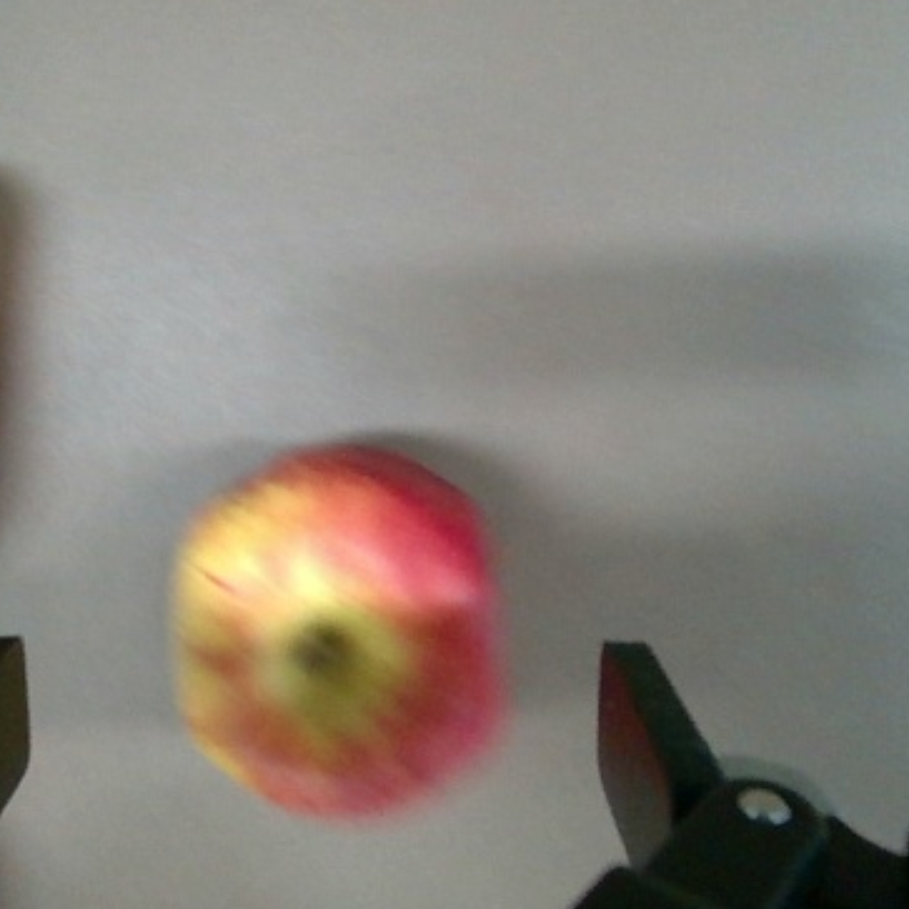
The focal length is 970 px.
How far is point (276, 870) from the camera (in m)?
0.241
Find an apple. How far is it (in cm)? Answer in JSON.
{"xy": [341, 672], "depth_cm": 17.5}
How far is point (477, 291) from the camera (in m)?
0.237
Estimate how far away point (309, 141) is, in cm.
24.0
